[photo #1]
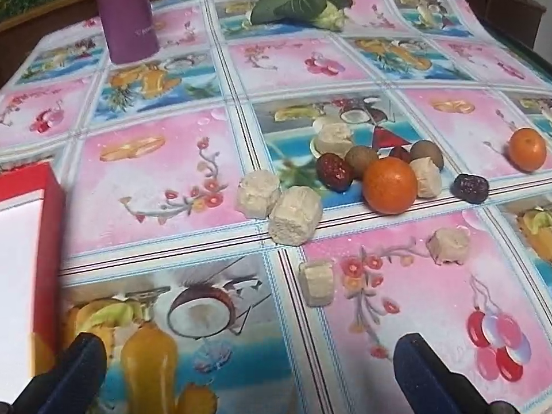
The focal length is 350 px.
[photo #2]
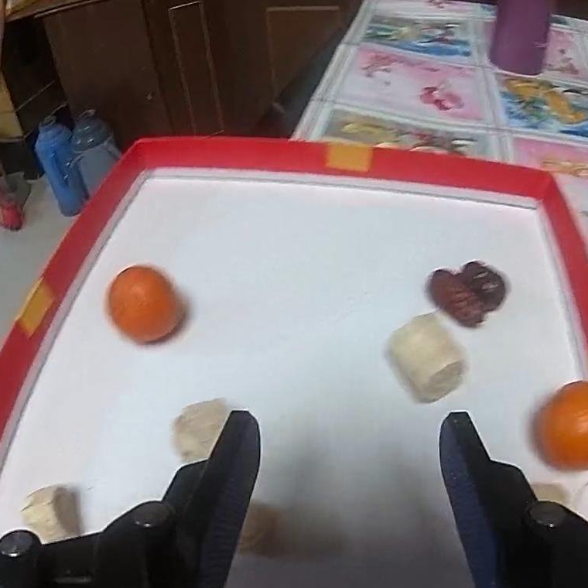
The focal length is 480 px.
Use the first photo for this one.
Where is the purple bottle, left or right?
left

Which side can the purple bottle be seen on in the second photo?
right

